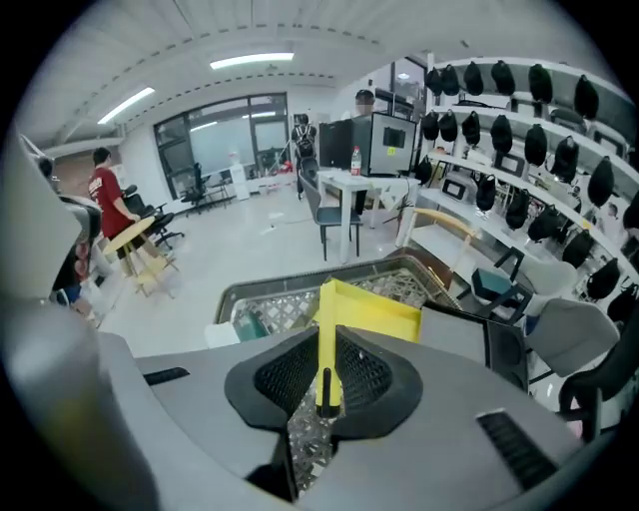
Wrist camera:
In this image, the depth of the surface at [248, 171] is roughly 3.37 meters.
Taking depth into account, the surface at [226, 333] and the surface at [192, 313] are 1.32 meters apart.
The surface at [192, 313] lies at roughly 1.00 meters from the camera.
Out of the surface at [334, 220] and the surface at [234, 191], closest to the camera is the surface at [334, 220].
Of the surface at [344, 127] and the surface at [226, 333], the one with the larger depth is the surface at [344, 127].
